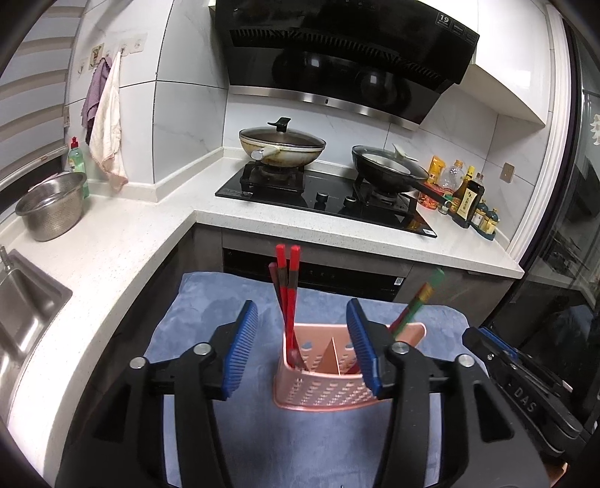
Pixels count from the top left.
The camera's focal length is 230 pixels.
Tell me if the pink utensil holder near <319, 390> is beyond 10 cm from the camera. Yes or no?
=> yes
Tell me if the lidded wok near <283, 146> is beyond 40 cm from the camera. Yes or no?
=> yes
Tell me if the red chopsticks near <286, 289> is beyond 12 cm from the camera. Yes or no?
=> yes
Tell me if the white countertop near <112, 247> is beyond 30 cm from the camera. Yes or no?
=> yes
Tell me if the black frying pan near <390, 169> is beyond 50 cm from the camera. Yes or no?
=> yes
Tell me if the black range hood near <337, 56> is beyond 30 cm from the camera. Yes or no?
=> yes
